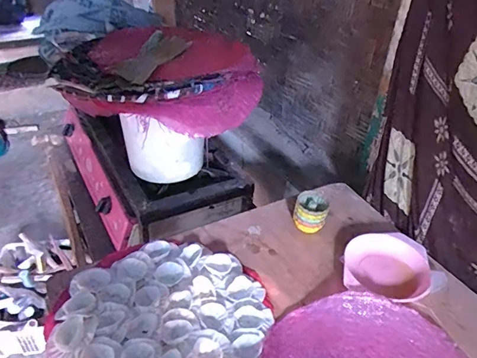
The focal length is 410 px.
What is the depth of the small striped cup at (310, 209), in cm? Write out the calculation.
Endpoints: (310, 190), (310, 233)
True size ≈ 8.6 cm
Apparent size = 233 - 190 = 43 px
Distance = focal length × true size / apparent size = 410 × 8.6 / 43 = 82.0 cm
